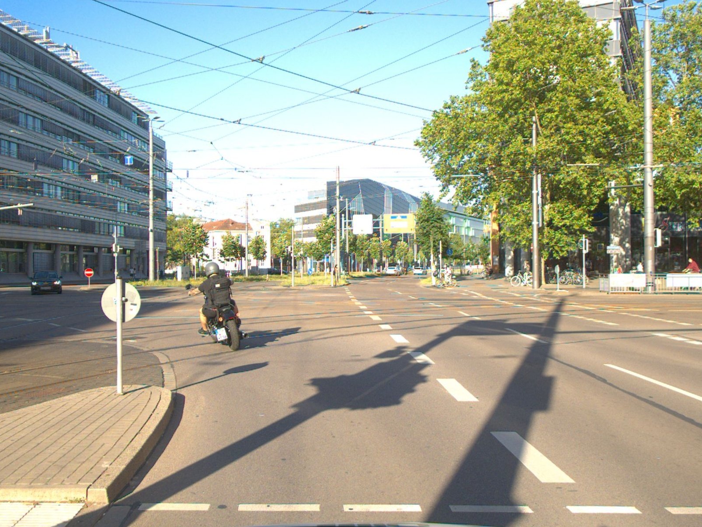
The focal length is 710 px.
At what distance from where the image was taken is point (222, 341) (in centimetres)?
1202

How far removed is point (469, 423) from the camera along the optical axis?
7.07 m

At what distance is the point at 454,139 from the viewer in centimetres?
5361

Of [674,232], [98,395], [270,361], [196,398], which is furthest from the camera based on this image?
[674,232]

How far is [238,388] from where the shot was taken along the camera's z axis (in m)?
8.77

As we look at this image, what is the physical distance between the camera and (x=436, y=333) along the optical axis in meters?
15.8

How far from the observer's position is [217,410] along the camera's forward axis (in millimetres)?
7411

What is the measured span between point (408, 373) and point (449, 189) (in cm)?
4899

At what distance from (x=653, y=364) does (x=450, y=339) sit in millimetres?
4454

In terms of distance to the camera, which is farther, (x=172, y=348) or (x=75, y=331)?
(x=75, y=331)

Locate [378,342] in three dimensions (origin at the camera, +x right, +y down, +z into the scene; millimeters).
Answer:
(555, 1504, 14156)

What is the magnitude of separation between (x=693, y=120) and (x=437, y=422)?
47667 mm

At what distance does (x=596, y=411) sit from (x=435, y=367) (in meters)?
3.27

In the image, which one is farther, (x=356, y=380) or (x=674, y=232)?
(x=674, y=232)

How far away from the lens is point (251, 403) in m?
7.91

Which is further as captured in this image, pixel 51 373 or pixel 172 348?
pixel 172 348

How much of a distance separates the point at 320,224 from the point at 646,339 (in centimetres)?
5840

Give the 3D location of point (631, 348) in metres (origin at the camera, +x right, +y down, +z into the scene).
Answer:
(5.19, 1.50, 13.27)

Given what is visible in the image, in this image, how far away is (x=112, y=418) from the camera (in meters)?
6.50

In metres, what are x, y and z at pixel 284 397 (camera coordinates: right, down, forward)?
(-0.78, 1.50, 8.29)

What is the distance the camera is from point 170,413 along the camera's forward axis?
679 centimetres

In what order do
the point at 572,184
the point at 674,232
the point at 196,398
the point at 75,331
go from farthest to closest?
the point at 674,232 > the point at 572,184 > the point at 75,331 > the point at 196,398

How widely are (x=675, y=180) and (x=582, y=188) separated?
6430 mm
